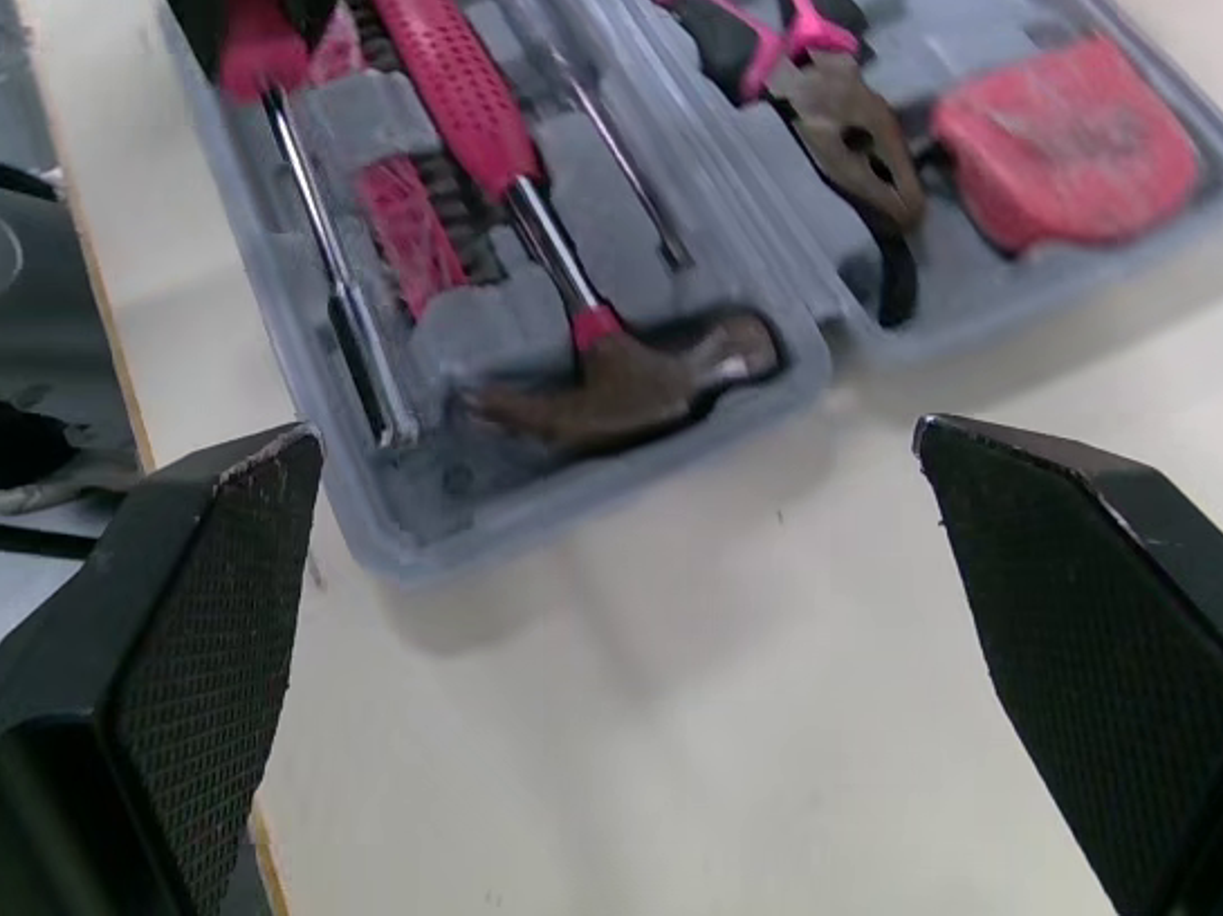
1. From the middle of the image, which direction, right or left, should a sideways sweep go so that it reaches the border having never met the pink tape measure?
Left
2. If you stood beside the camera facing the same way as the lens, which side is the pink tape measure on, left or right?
Right
